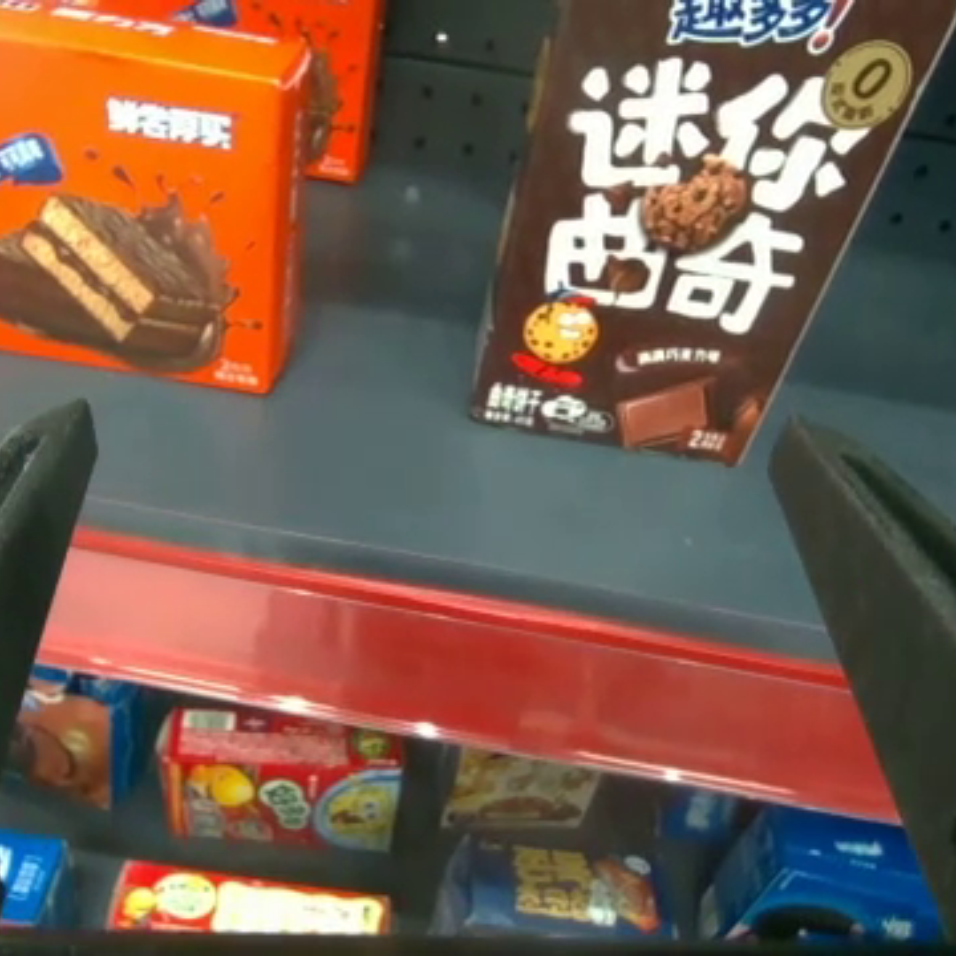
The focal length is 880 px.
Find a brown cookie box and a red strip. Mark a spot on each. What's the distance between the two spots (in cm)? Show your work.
Brown cookie box: pixel (713, 227), depth ≈ 23.3 cm
Red strip: pixel (309, 625), depth ≈ 22.8 cm
Difference across the image ≈ 15.1 cm
Depth difference = 23.3 − 22.8 = 0.5 cm
Straight-line distance = √(difference across the image² + depth difference²) = √(15.1² + 0.5²) = 15.1 cm
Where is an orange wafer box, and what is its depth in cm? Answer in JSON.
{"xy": [6, 184], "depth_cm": 24.6}
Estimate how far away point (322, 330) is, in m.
0.319
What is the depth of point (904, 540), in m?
0.097
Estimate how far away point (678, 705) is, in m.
0.227
